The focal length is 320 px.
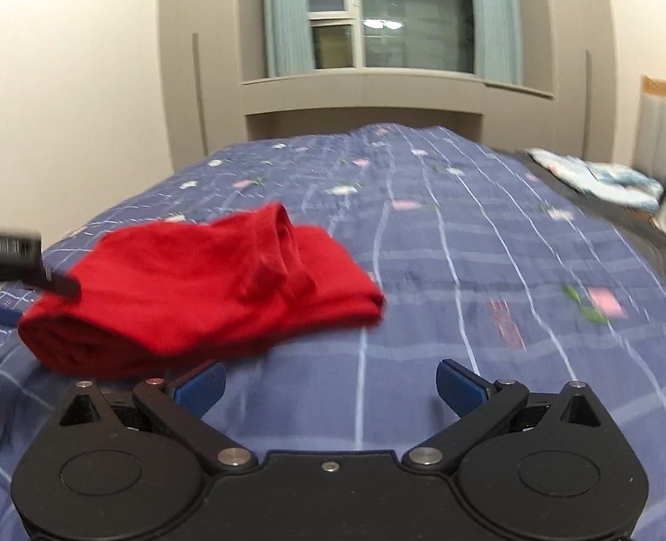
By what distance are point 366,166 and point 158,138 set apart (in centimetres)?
156.7

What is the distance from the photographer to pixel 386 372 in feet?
0.572

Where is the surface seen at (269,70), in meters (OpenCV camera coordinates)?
(-0.422, -1.347, 1.874)

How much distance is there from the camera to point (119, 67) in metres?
1.191

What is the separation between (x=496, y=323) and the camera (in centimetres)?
21.3

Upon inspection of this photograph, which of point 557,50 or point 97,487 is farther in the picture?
point 557,50

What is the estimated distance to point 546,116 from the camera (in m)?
1.426

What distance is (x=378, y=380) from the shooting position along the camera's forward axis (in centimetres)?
16.9

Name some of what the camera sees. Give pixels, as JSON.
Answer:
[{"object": "window", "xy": [393, 27]}]

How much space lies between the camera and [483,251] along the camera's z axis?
296 mm

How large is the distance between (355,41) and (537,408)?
2483mm

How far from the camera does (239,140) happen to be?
1.733 meters

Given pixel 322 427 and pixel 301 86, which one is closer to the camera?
pixel 322 427

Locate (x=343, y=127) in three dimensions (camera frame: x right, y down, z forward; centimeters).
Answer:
(6.2, -83.6, 178.6)

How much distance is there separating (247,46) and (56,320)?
1.999 metres

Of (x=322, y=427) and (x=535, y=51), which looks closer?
(x=322, y=427)

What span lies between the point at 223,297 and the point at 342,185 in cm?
39.9

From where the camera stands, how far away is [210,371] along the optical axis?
4.40 inches
